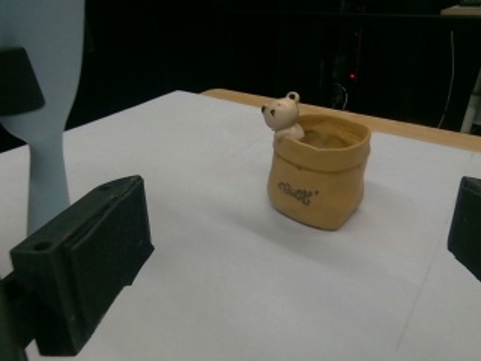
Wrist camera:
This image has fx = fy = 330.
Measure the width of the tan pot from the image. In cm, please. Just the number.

7.4

